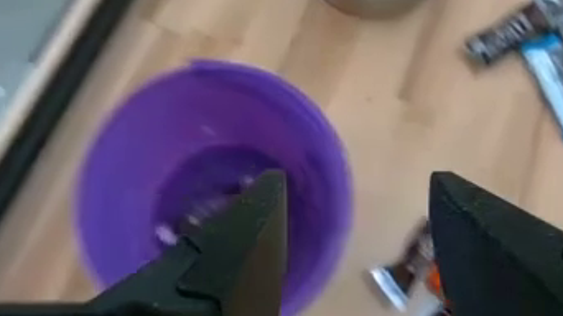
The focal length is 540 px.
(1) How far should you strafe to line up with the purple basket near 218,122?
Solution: Approximately 3.0 in left.
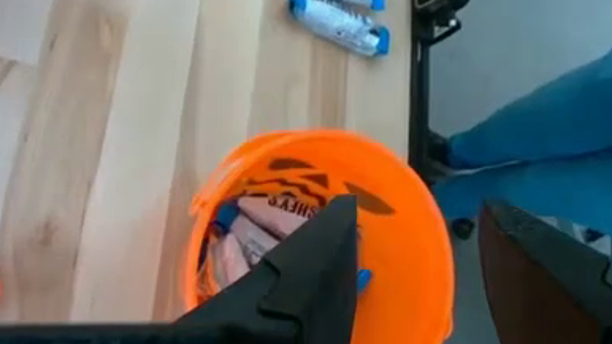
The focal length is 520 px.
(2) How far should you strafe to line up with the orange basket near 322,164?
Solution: Approximately 1.7 in left.
